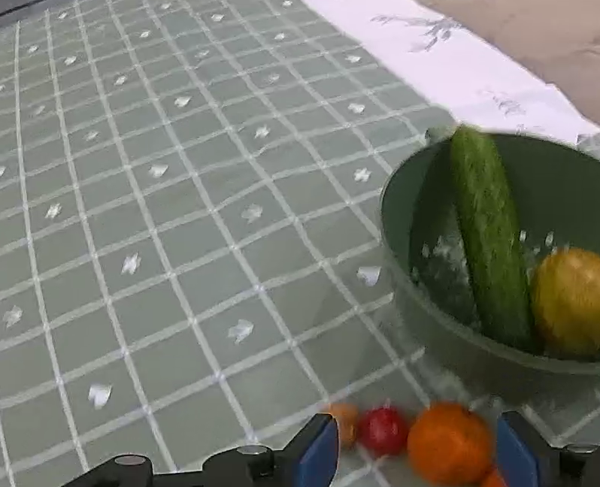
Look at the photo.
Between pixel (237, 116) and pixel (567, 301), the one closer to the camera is pixel (567, 301).
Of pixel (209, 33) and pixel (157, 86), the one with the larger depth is pixel (209, 33).
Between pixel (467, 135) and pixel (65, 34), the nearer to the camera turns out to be pixel (467, 135).
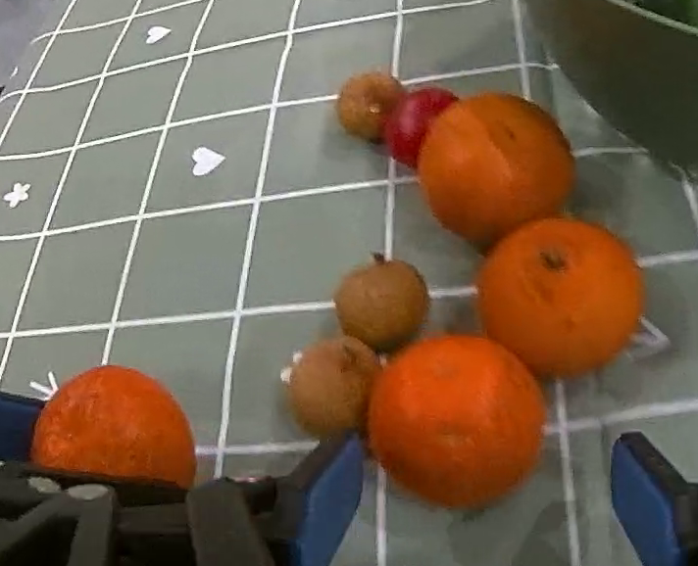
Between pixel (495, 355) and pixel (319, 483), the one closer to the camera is pixel (319, 483).
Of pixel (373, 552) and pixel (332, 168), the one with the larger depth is pixel (332, 168).
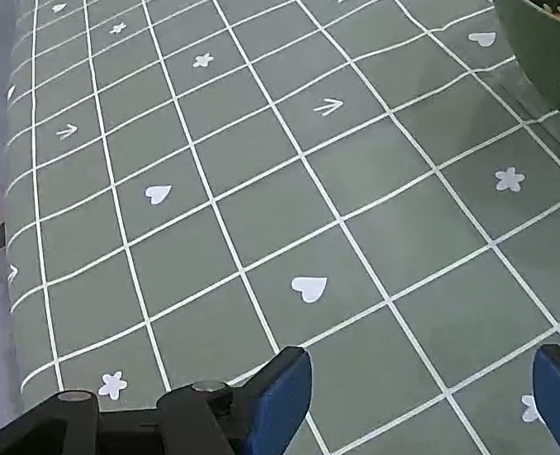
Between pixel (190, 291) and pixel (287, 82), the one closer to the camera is pixel (190, 291).
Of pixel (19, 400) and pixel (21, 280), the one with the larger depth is pixel (19, 400).
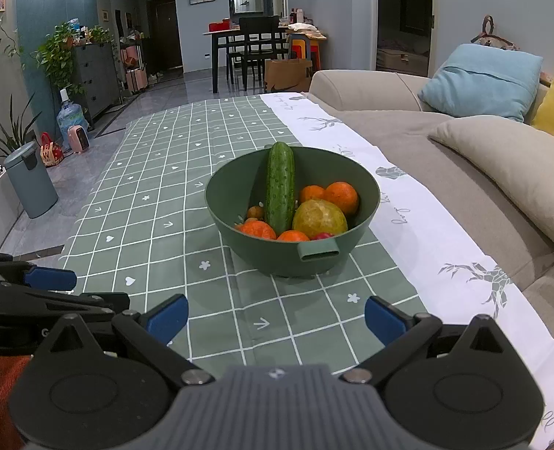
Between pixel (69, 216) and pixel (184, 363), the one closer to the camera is pixel (184, 363).
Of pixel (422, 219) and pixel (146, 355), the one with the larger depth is pixel (422, 219).
